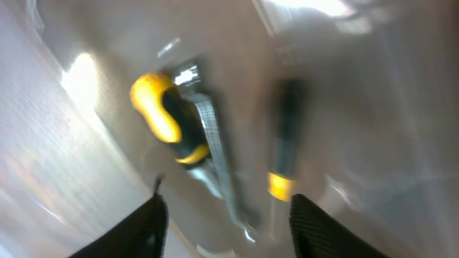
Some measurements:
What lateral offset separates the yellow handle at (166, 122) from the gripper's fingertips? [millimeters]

left by 47 millimeters

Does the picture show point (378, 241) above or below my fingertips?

below

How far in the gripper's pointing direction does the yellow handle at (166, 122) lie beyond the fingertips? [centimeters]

9.2 centimeters

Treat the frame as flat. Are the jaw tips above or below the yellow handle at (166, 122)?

below

